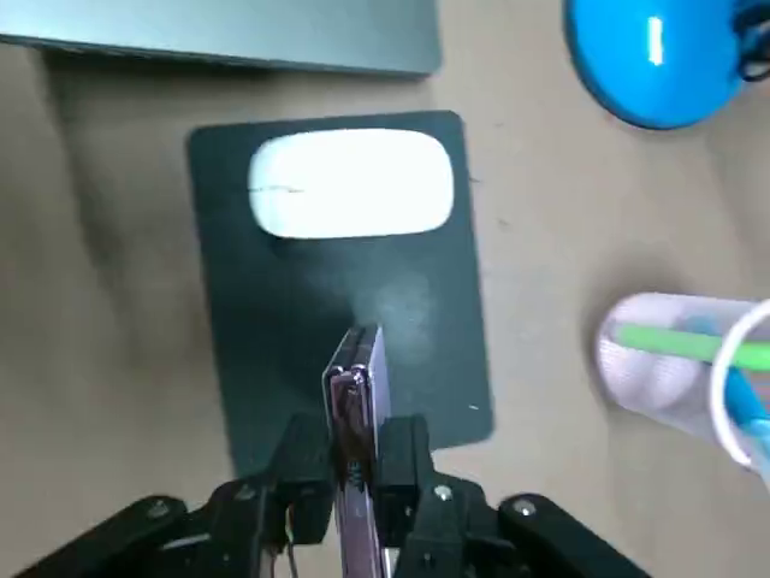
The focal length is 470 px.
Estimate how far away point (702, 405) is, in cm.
23.7
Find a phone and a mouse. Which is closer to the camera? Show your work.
Phone: at (357, 382), depth ≈ 12.9 cm
Mouse: at (353, 183), depth ≈ 24.9 cm
Compare the depths: 12.9 < 24.9
Closer: phone
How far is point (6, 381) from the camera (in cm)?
24.9
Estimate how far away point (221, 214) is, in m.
0.264
